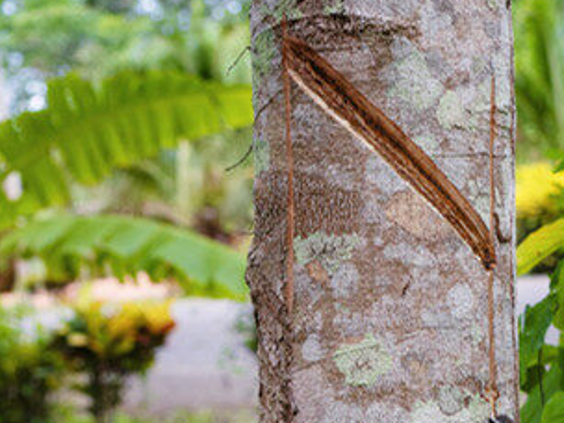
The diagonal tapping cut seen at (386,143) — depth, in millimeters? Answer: Approx. 1002 mm
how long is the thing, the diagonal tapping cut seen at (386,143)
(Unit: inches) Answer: Approx. 8.6 in
